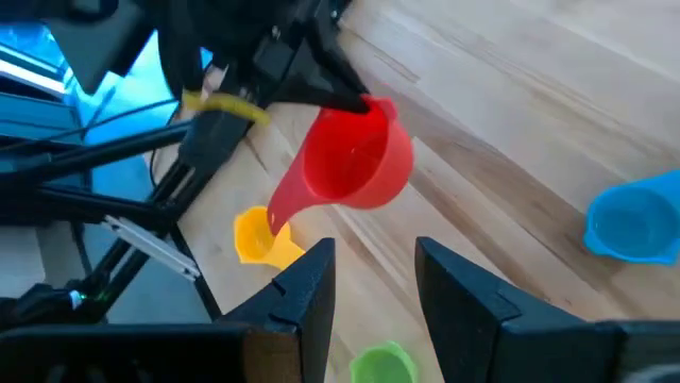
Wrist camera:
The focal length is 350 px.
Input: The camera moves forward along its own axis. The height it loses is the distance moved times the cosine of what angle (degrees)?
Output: 32 degrees.
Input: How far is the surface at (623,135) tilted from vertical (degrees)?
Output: 90 degrees.
